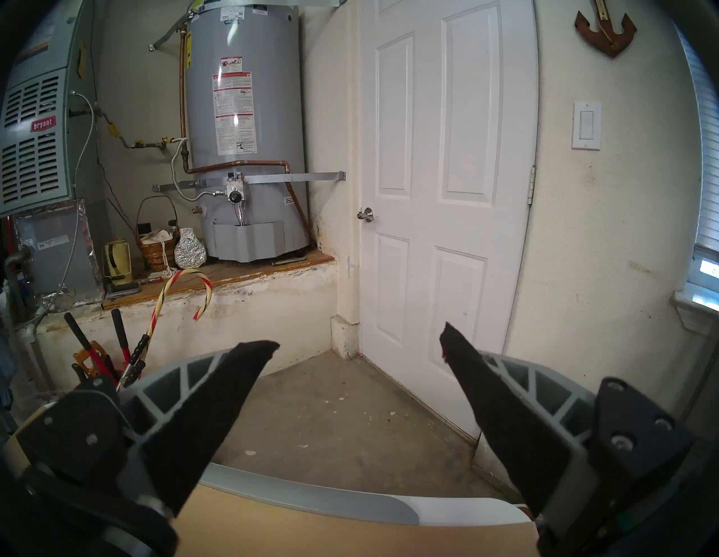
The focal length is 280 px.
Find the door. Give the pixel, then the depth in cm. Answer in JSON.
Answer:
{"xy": [447, 175], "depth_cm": 93.0}

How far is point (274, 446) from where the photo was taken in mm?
1067

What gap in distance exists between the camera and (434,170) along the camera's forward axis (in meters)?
0.97

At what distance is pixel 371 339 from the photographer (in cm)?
153.1

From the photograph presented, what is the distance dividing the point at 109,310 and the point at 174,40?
160.0 centimetres

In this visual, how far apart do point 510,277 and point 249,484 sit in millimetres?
837

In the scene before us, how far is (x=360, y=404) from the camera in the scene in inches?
51.51

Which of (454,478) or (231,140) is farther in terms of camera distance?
(231,140)

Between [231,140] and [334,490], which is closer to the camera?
[334,490]

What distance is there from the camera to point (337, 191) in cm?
145.5

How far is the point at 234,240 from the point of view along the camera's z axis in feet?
4.30

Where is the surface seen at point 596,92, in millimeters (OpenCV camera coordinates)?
(550, -410, 482)

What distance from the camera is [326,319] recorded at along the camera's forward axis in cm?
165.3

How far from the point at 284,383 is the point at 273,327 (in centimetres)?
31.6

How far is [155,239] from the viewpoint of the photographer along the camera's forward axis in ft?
4.11

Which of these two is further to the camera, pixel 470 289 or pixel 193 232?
pixel 193 232

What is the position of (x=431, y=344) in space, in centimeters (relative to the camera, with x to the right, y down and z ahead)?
(32.7, 31.4, 115.9)

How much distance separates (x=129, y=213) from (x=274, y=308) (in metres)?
1.03
